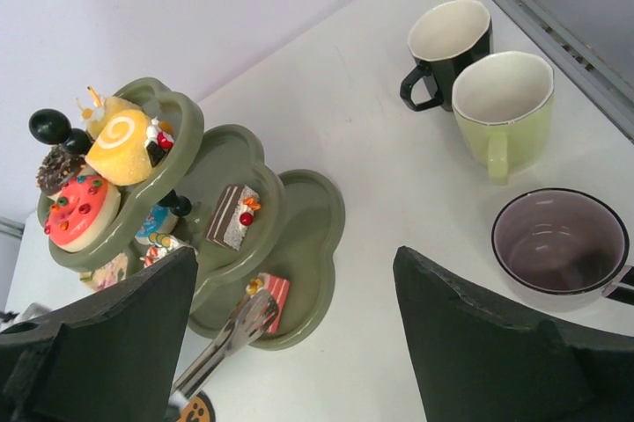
[INFO] required lateral move for the blue-and-white round toy sweet near 159,223: left
[INFO] lens-to-blue-and-white round toy sweet near 159,223 distance (centimetres): 41.7
